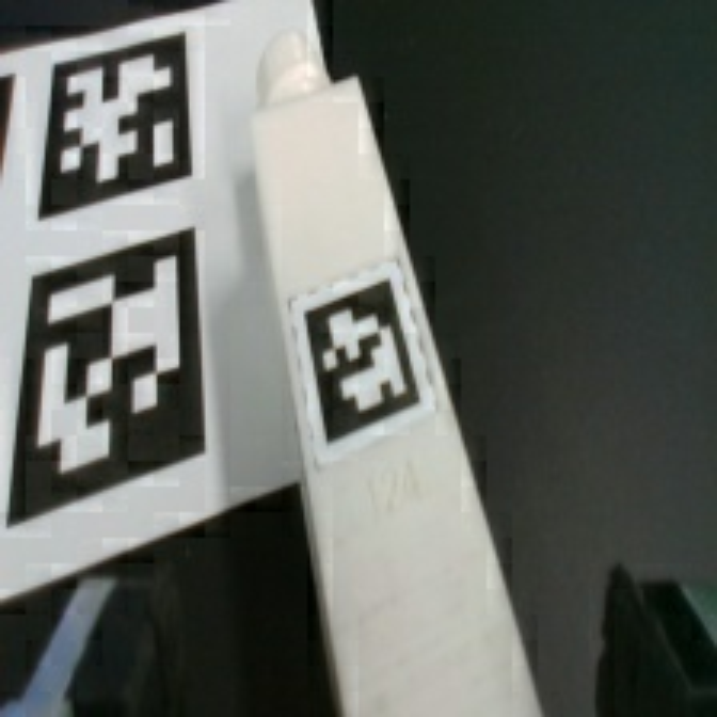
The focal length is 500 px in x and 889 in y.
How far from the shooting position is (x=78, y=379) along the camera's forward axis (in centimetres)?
14.0

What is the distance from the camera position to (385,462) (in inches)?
3.83

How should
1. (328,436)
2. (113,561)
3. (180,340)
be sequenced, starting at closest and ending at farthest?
1. (328,436)
2. (113,561)
3. (180,340)

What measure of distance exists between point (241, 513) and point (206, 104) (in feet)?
0.321

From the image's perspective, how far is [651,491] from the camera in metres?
0.130

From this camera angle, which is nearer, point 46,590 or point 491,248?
point 46,590

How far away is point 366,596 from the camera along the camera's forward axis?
3.45 inches

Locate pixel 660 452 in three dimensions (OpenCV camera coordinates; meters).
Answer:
(0.078, 0.015, 0.134)

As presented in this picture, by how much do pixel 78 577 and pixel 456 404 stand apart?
97 millimetres

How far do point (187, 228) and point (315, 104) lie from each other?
0.053 m

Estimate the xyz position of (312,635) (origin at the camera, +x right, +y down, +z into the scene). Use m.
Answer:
(-0.012, 0.036, 0.115)

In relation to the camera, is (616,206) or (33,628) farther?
(616,206)

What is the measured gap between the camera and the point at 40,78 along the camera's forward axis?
0.189 metres

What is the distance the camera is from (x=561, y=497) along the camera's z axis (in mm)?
129

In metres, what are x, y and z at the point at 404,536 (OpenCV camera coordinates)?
(0.007, 0.019, 0.092)

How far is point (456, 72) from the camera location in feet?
0.634

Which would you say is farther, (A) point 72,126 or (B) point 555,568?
(A) point 72,126

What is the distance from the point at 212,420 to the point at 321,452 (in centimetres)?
5.0

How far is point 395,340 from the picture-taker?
0.108 meters

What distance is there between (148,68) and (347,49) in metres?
0.075

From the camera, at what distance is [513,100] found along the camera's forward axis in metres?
0.187

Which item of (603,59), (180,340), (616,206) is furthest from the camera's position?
(603,59)
